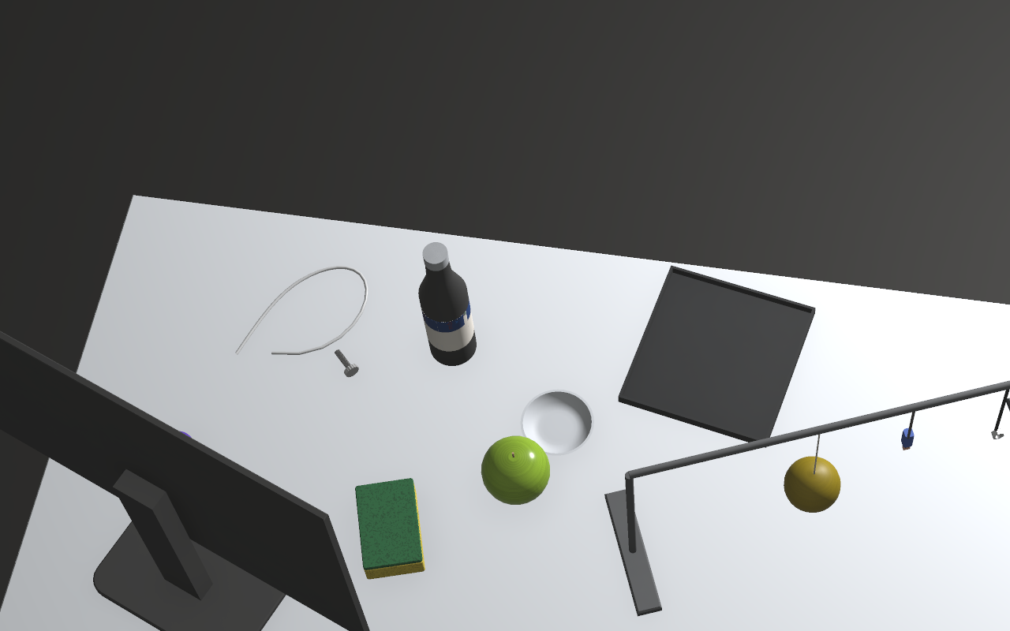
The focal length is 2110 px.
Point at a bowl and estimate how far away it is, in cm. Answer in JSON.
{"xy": [558, 421], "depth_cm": 263.6}
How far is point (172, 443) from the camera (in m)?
2.15
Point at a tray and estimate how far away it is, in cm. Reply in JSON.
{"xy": [717, 355], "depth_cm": 266.6}
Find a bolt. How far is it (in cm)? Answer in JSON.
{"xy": [349, 367], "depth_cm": 267.8}
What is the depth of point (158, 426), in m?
2.13
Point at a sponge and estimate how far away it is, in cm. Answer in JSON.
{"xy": [390, 528], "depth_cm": 254.6}
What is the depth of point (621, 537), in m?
2.54
